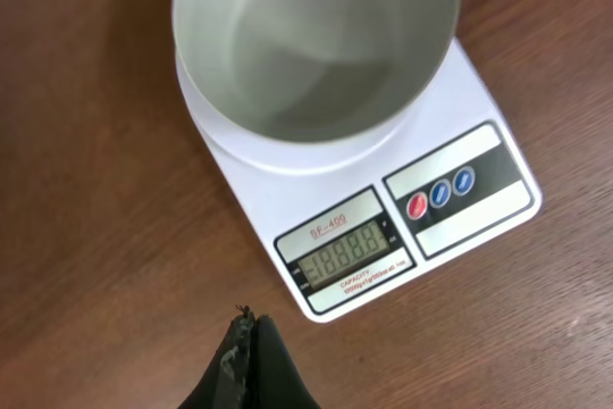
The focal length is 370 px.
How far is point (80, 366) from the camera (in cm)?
26.9
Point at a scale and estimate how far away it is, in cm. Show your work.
Location: (369, 206)
Opposite edges: (238, 199), (478, 77)
Size in pixels = √((478 − 238)² + (199 − 77)²) = 269 px
Actual size ≈ 15.2 cm
Distance = focal length × actual size ÷ size in pixels = 370 × 15.2 ÷ 269 = 20.9 cm
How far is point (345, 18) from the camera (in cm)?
19.4
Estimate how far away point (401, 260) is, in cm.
21.7
